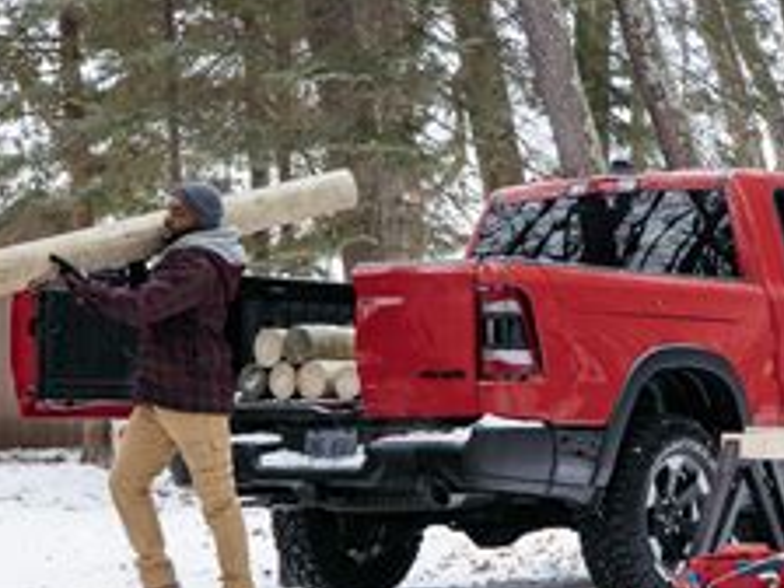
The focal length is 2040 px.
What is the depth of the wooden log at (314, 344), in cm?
1028.9
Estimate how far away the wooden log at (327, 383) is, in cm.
1007.8
